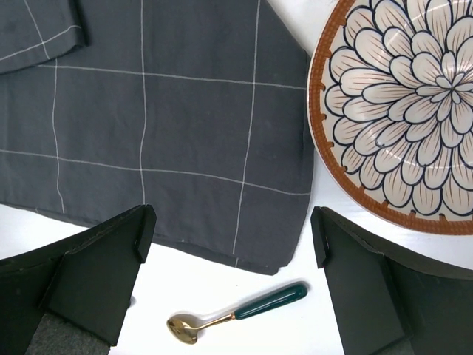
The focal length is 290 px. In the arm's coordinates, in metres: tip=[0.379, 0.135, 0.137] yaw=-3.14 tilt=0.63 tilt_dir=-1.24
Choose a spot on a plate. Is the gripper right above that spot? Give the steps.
Plate: pixel (389, 86)
Spot straight below the gripper: (266, 162)
Error right in the image ≈ 0.091 m
Error up in the image ≈ 0.063 m
Image right, in the arm's axes = (cos(yaw), sin(yaw)) = (cos(-3.14), sin(-3.14)) = (-1.000, -0.002)
Image up, in the arm's axes = (-sin(yaw), cos(yaw)) = (0.002, -1.000)
Move = error right × image right + error up × image up = 0.091 × (-1.000, -0.002) + 0.063 × (0.002, -1.000) = (-0.091, -0.063) m
Goal = tip + move = (0.379, 0.135) + (-0.091, -0.063) = (0.288, 0.072) m
Distance to move = √((-0.091)² + (-0.063)²) = 0.111 m
Lined up (within 0.02 m)? 0.111 ≥ 0.02, so no
